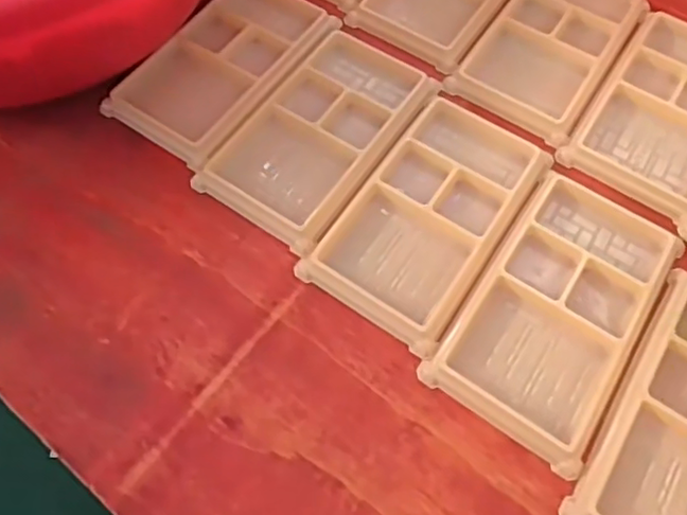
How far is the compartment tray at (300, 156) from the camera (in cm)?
38.2
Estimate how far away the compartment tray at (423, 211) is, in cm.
35.6
